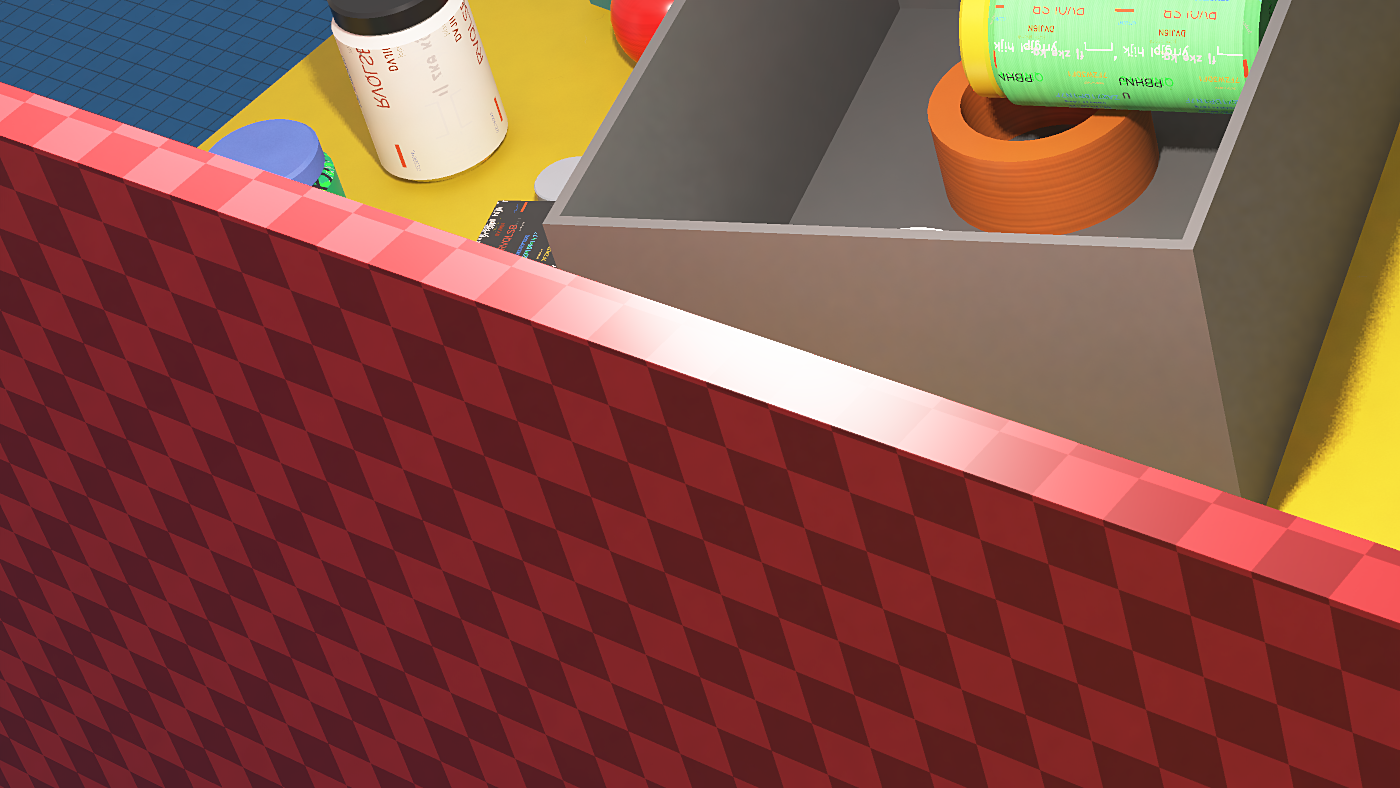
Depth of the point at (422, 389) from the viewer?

~1.0 m

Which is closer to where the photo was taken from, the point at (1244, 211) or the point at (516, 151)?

the point at (1244, 211)

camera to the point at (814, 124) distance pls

~1.9 m

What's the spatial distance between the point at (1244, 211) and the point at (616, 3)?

~0.5 m

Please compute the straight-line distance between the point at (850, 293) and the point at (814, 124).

~0.3 m

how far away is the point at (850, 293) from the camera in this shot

~1.6 m

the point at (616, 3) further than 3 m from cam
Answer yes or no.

no

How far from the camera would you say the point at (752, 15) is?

~1.8 m

